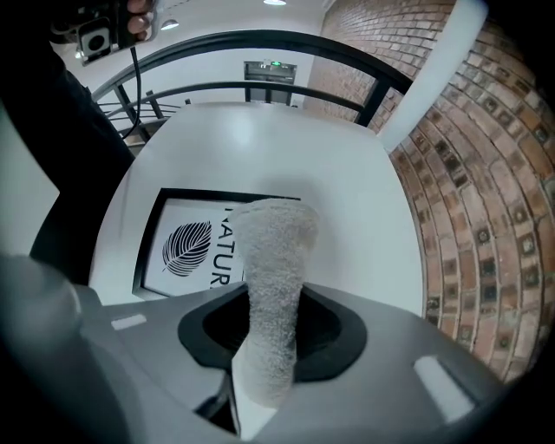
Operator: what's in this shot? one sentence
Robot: A wrist or gripper camera view of a pale rolled-up cloth at the gripper, over a white surface with a black-framed leaf print, with dark railings and a brick wall around it.
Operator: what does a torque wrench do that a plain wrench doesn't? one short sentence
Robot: It lets you tighten a bolt to a set torque.
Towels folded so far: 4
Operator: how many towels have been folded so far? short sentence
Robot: 4 towels have been folded so far.
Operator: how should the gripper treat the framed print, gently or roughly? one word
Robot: Gently
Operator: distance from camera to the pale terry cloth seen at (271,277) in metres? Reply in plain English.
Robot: Maybe 0.084 m.
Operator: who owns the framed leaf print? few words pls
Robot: Can't tell from the photo.
